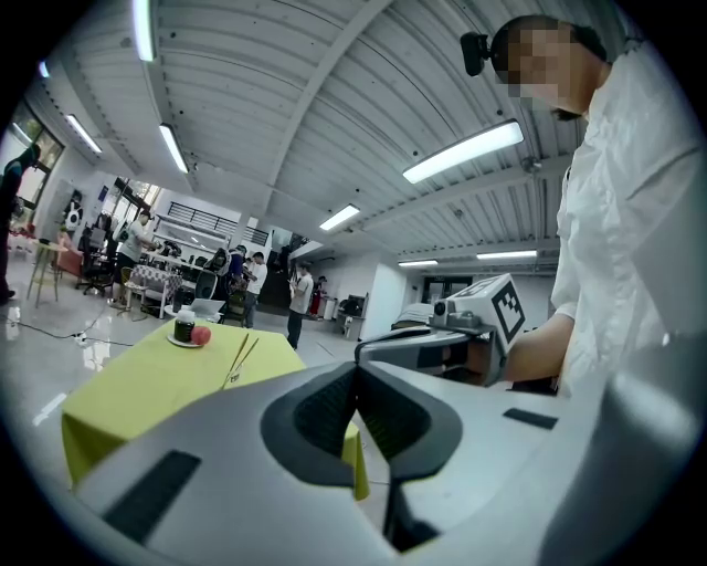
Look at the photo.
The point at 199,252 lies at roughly 2.6 m from the camera.
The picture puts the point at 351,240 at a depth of 3.8 m.
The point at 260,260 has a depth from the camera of 2.9 m.
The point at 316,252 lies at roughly 4.7 m from the camera.
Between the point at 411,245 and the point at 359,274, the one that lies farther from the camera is the point at 359,274.
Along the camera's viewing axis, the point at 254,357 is 0.5 m out.
